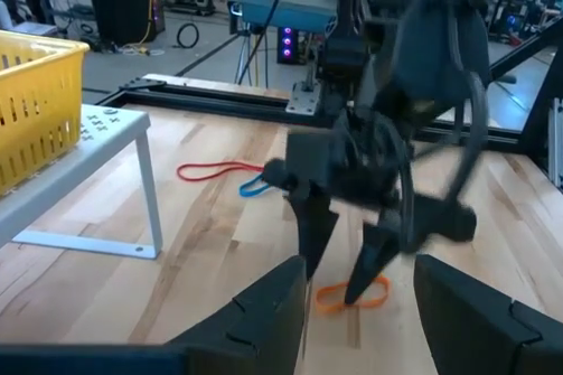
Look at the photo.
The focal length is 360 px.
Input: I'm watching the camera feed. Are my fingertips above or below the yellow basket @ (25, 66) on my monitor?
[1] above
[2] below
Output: 2
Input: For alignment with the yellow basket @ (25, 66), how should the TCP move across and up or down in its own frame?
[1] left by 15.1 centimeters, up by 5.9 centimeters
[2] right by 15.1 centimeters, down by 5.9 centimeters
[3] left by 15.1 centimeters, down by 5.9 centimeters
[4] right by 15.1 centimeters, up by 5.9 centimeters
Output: 1
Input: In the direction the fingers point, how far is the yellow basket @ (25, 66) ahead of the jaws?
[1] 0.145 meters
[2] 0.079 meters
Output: 2
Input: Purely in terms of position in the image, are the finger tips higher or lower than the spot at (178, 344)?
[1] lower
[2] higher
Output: 2
